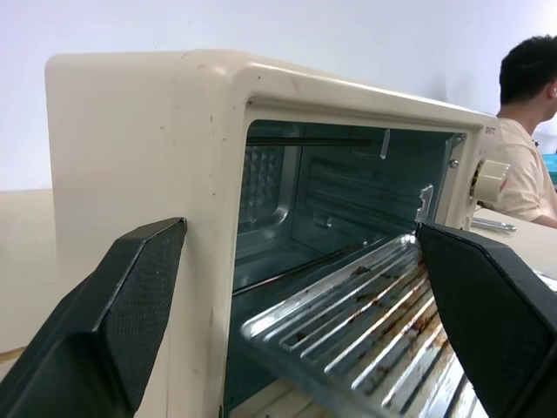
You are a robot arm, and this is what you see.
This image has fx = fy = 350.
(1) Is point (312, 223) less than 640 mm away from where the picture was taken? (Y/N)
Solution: Y
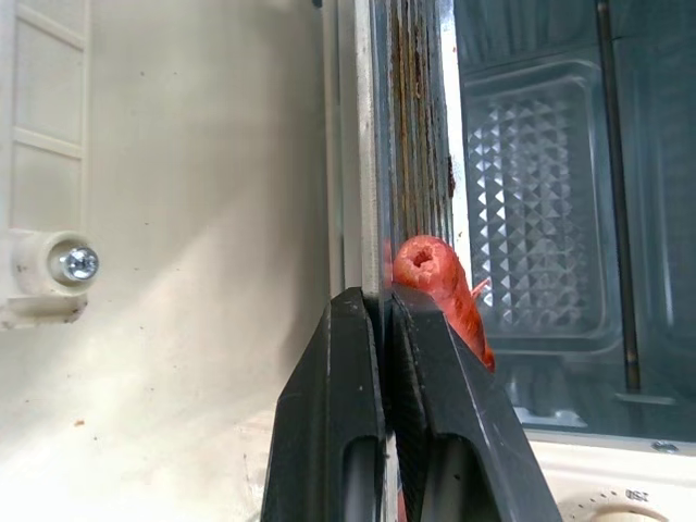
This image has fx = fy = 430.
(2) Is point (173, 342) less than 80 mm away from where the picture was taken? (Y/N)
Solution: N
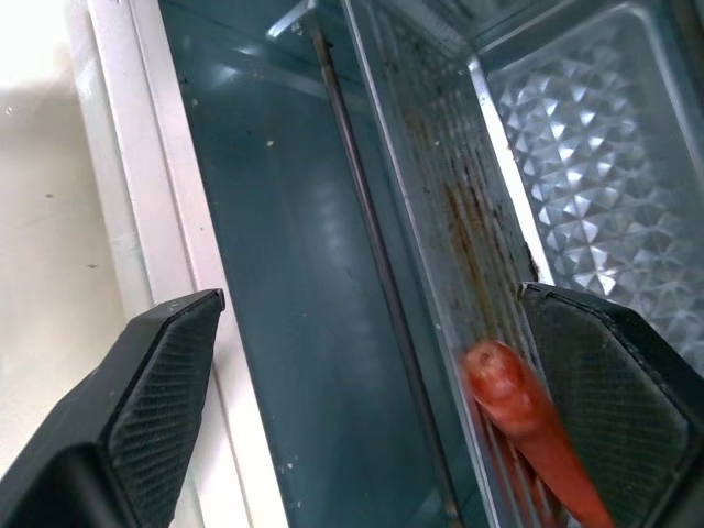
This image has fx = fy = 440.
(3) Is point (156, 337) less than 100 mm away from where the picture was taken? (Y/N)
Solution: Y
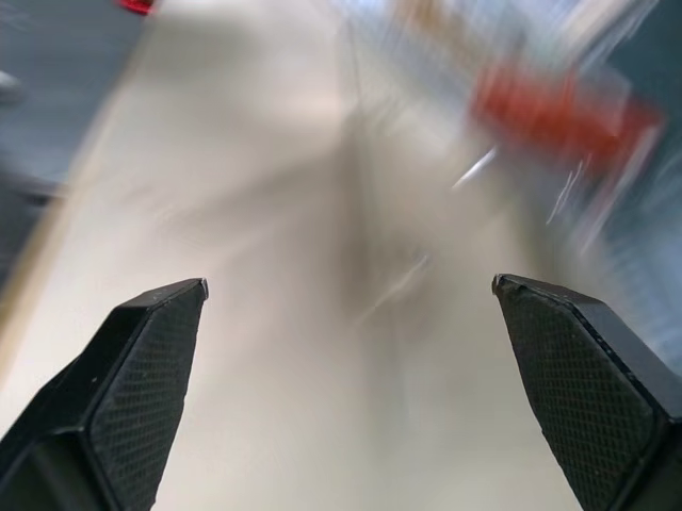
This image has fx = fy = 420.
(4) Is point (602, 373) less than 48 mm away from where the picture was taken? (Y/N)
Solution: N
